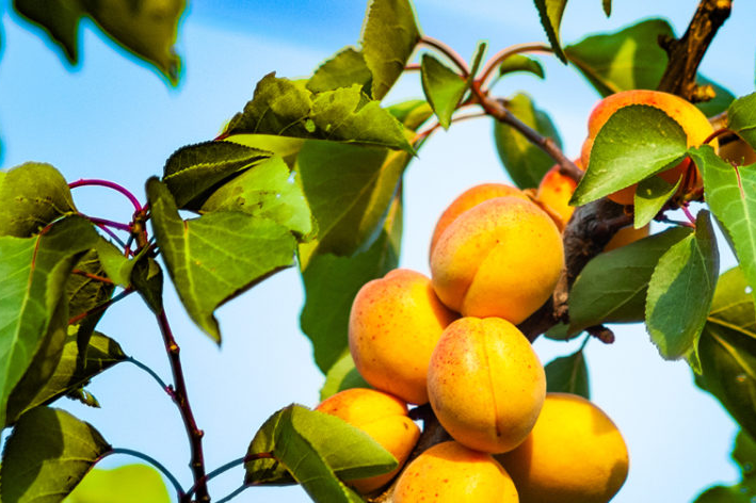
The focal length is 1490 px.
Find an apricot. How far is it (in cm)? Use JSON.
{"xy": [485, 384], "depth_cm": 49.0}
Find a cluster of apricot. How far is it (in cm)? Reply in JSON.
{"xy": [479, 382], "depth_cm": 49.0}
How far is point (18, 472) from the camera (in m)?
0.451
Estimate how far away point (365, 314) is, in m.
0.535
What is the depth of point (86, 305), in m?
0.466
